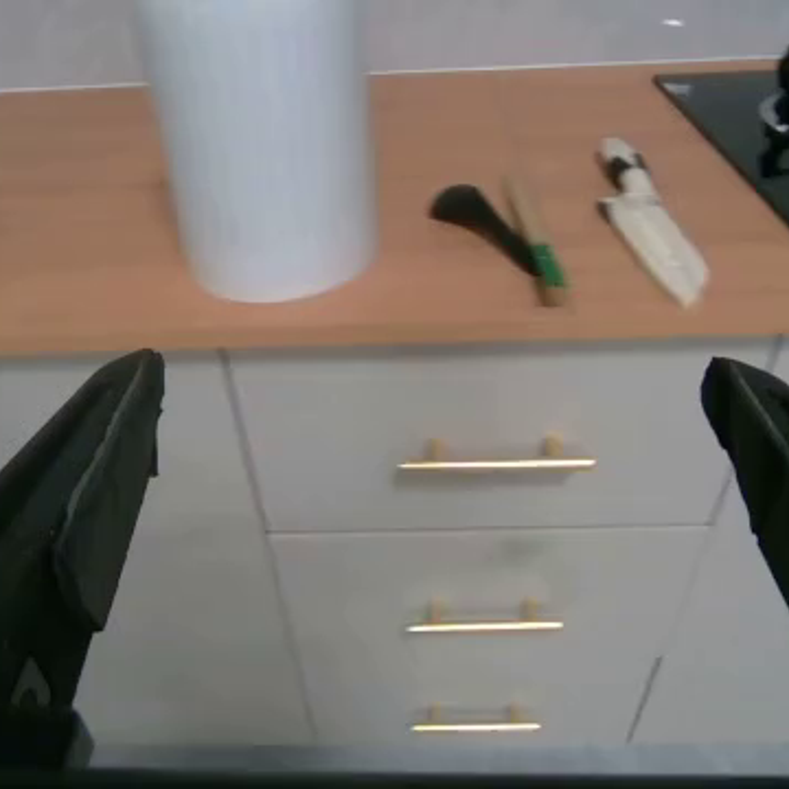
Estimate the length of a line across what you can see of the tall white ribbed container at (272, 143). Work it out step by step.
Actual size ≈ 12.6 cm
Endpoints: (167, 155), (369, 133)
Size in pixels = √((369 − 167)² + (155 − 133)²) = 203 px
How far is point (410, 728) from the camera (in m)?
0.90
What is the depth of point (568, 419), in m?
0.53
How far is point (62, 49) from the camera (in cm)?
88.0
